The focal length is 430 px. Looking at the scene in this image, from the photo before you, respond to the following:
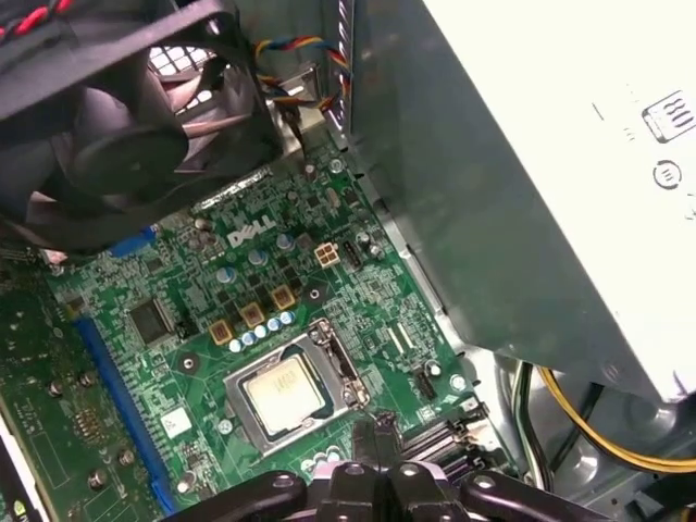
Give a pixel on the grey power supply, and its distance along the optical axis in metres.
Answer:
(522, 163), 0.092 metres

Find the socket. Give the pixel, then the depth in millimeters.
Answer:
(339, 364), 224 millimeters

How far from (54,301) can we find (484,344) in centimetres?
20.7

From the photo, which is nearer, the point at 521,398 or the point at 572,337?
the point at 572,337

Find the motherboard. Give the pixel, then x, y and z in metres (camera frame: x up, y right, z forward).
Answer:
[132,413], at (-0.074, -0.108, 0.216)

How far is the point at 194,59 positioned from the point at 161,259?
11.3 cm

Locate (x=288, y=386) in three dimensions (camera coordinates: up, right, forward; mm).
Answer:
(-61, -29, 219)

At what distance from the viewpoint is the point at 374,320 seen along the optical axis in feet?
0.75

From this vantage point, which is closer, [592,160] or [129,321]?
[592,160]

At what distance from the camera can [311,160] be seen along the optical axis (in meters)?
0.24

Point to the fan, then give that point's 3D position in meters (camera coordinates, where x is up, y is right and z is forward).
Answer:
[121,121], at (0.041, -0.063, 0.120)

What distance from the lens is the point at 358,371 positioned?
0.23 meters

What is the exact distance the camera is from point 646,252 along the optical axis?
90mm

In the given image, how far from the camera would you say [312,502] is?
0.10 m

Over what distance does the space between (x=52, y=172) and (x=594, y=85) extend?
15.0 cm

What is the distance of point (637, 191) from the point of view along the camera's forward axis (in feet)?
0.30

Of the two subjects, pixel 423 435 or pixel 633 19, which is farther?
pixel 423 435

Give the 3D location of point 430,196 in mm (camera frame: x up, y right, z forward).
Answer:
(27, 32, 163)

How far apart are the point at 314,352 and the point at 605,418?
0.539ft

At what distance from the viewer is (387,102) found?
0.15 metres

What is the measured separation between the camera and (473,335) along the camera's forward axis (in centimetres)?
20.5
